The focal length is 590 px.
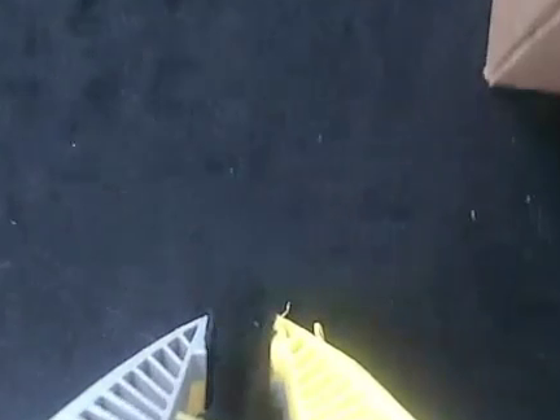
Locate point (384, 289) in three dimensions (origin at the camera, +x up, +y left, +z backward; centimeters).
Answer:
(-1.8, -2.4, -13.4)

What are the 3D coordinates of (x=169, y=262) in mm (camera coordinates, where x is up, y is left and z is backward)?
(-12, 26, -135)

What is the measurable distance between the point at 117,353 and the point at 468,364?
0.260 ft

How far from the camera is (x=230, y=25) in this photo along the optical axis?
5.62 inches

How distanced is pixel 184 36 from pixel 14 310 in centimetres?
7.5

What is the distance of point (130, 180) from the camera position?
0.450 ft

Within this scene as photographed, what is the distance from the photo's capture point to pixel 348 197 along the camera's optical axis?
13.7 centimetres

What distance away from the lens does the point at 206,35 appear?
14.2 cm

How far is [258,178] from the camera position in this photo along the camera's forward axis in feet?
0.453

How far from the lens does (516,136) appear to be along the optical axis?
0.140 m

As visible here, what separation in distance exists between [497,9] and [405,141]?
0.120 feet

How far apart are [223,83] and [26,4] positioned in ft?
0.166

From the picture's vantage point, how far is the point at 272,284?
0.135m

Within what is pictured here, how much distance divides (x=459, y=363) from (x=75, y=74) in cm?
11.1

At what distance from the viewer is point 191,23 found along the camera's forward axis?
14.3 centimetres

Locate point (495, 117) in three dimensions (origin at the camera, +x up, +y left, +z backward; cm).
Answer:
(2.2, -5.0, -14.0)

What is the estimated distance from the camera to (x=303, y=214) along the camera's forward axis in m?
0.137
